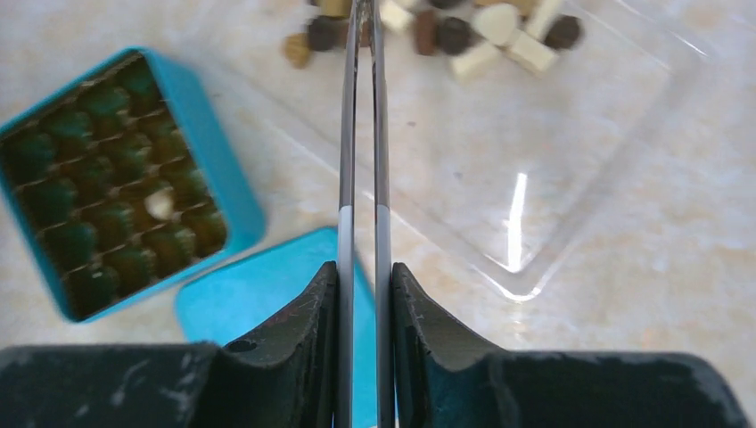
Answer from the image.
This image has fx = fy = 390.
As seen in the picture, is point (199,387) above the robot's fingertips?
no
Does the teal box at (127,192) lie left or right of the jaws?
left
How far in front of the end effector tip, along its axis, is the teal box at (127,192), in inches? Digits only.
6.0
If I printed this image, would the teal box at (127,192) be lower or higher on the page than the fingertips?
higher
